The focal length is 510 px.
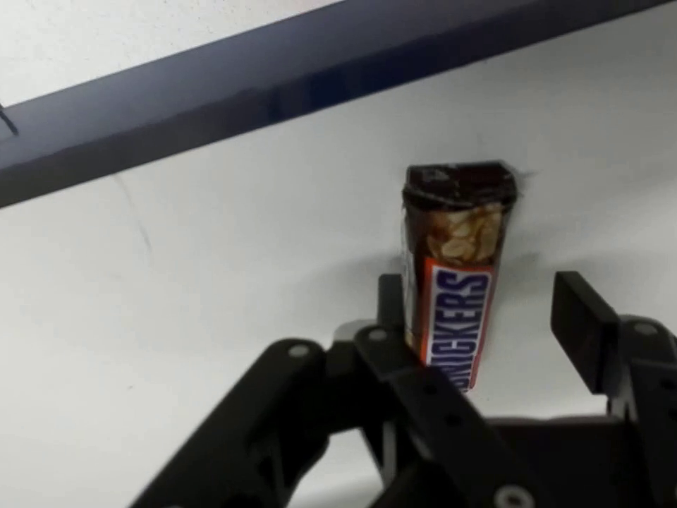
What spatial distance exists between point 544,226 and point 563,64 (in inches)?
2.28

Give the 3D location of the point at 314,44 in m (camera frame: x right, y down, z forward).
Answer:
(-0.008, -0.068, 0.167)

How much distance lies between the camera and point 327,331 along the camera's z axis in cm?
19.5

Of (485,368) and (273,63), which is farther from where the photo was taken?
(485,368)

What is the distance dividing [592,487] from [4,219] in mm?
156

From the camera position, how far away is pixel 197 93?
16.4cm

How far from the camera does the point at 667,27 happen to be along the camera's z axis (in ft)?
0.427

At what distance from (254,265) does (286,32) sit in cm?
8.2

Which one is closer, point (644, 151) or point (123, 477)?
point (644, 151)

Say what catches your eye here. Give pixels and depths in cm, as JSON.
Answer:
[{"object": "candy bar", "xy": [458, 275], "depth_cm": 15.6}, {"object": "open cabinet", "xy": [106, 339], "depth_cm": 18.6}]

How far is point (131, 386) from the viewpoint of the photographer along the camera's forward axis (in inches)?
8.05

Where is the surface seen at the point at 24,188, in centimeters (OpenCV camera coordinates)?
(-8.6, -1.8, 15.1)

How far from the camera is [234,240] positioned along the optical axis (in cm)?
16.3

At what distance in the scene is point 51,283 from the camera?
0.166 metres

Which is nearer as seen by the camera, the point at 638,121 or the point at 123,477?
the point at 638,121

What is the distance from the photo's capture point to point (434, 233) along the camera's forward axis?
147mm

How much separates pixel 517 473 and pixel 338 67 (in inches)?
4.71

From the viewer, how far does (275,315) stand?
18.7 cm
